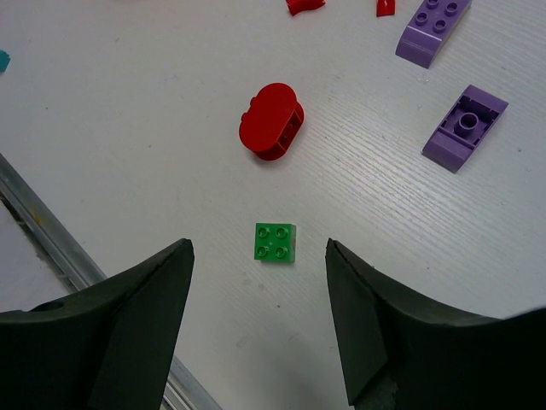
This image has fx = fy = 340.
Which one is less far from the gripper tips: the small green lego at (275, 238) or the red oval lego at (270, 125)? Tell me briefly.
My pick is the small green lego.

